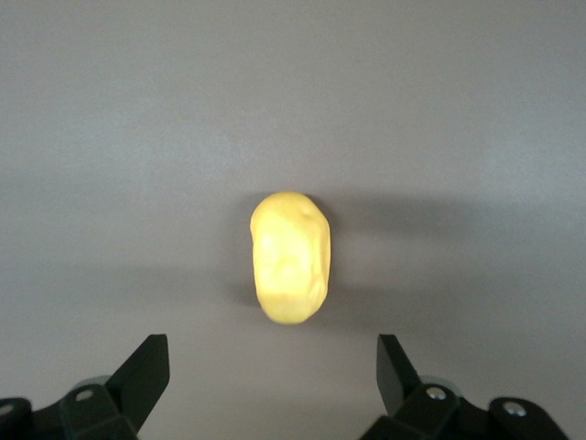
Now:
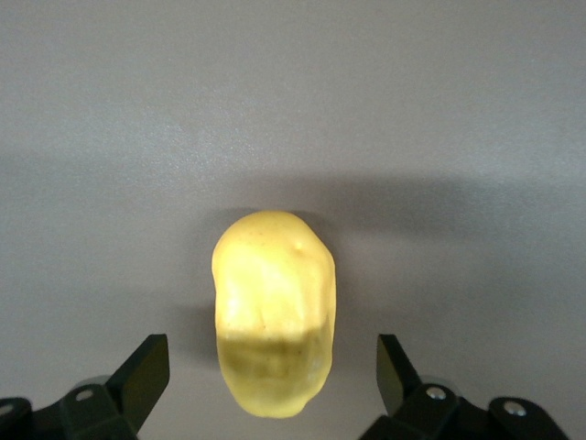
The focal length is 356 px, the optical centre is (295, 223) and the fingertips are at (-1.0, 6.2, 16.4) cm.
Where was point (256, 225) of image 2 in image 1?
[279, 199]
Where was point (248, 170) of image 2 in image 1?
[272, 167]
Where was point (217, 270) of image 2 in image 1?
[254, 227]
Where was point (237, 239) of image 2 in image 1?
[268, 207]
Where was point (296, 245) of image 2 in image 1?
[304, 211]
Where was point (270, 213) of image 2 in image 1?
[288, 192]
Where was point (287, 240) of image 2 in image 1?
[298, 208]
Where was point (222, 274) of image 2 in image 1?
[258, 229]
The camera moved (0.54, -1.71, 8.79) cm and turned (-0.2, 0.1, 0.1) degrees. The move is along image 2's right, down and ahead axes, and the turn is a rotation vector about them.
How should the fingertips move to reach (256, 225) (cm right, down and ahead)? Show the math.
In image 1: (279, 199)
Lens distortion: small
Corrected for the turn = (279, 199) rotated by (0.2, -0.1, -0.1) degrees = (278, 198)
Shift in y = 198 - 225 = -27 px
Pixels from centre = 198 - 223 = -25 px
Depth = (focal length * move down - pixels from centre * move ahead) / shift = (356 * (-1.71) - (-25) * 8.79) / (-27) = (-608.76 - (-219.75)) / (-27) = -389.01 / (-27) = 14.4 cm
Right of the camera = (x - centre x) * depth / focal length = (256 - 295) * 14.4 / 356 = -1.6 cm
Down from the camera = (y - centre y) * depth / focal length = (225 - 223) * 14.4 / 356 = 0.1 cm
From the fingertips = (right, down, depth) - fingertips = (-1.6, 0.1, 14.4) - (-1.0, 6.2, 16.4) = (-0.6, -6.1, -2.0) cm
Would closing now pinch that exact spot? no
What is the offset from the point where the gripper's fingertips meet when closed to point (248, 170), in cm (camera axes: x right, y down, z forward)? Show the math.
In image 1: (272, 167)
Lens distortion: small
Corrected for the turn = (272, 167) rotated by (0.2, -0.1, -0.1) degrees = (271, 166)
Shift in x = 271 - 248 = 23 px
Pixels from centre = 271 - 295 = -24 px
Depth = (focal length * move right - pixels from centre * move ahead) / shift = (356 * 0.54 - (-24) * 8.79) / 23 = (192.24 - (-210.96)) / 23 = 403.2 / 23 = 17.5 cm
Right of the camera = (x - centre x) * depth / focal length = (248 - 295) * 17.5 / 356 = -2.3 cm
Down from the camera = (y - centre y) * depth / focal length = (170 - 223) * 17.5 / 356 = -2.6 cm
From the fingertips = (right, down, depth) - fingertips = (-2.3, -2.6, 17.5) - (-1.0, 6.2, 16.4) = (-1.3, -8.8, 1.1) cm
Would closing now pinch that exact spot? no
